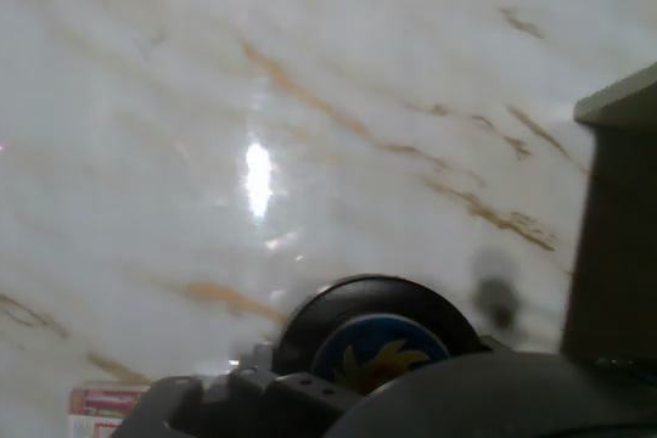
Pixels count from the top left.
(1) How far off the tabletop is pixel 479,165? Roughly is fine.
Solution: It's 0 mm up.
